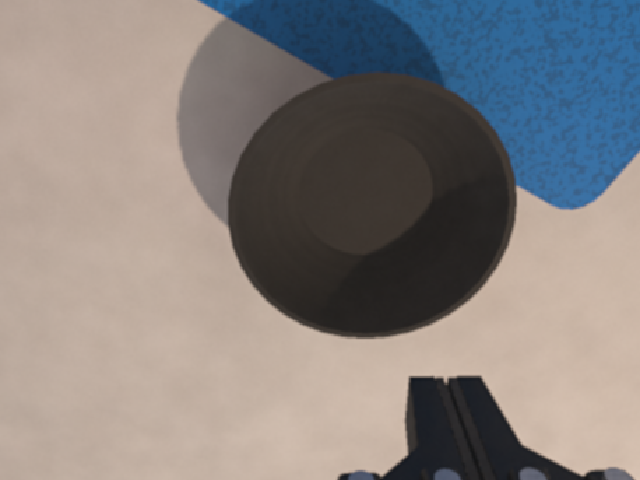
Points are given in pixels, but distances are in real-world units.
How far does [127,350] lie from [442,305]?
0.173 m

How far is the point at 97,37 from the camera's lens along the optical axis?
0.206 m

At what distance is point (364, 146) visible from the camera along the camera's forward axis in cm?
22.0

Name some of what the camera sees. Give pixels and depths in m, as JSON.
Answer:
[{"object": "bowl", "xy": [372, 205], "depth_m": 0.233}]

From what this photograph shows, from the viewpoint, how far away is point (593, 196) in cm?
23.4

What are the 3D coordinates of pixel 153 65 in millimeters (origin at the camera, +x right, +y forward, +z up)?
(-69, 211, 72)

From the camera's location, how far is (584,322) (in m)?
0.266

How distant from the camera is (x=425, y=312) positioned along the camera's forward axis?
0.227 meters

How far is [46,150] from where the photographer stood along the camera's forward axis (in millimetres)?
227

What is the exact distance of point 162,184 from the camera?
234mm

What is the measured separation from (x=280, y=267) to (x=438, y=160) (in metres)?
0.084

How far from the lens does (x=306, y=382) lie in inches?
11.29

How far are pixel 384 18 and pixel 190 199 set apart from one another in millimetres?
115

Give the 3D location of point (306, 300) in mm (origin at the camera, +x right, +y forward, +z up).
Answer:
(-6, 231, -28)
